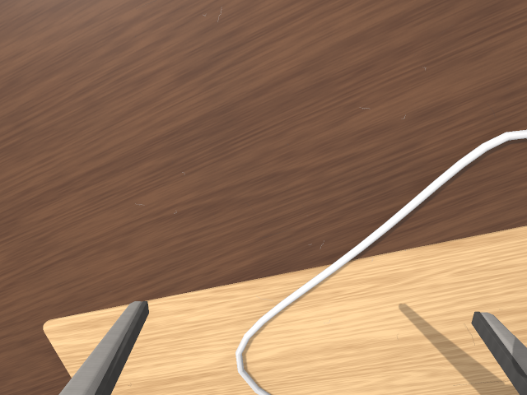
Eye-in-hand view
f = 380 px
State whether point [254, 220] appears left or right of the gripper.
Answer: Left.
State whether point [123, 375] appears left or right of the gripper.
Answer: Left.
State whether point [134, 138] appears left or right of the gripper.
Answer: Left.
How far must you still advance to be level with point [254, 220], in mm?
Answer: Approximately 156 mm.
What's the along-axis gap between the gripper tips and point [134, 138], in mm?
Answer: 156 mm from the fingertips.
Quick check: fingertips to point [123, 375], along the approach axis, how far, in mm?
Answer: Roughly 154 mm.
What vertical jog, in the gripper's frame, puts the fingertips in line with point [134, 138], in mm?
Answer: I'd say 8 mm up.
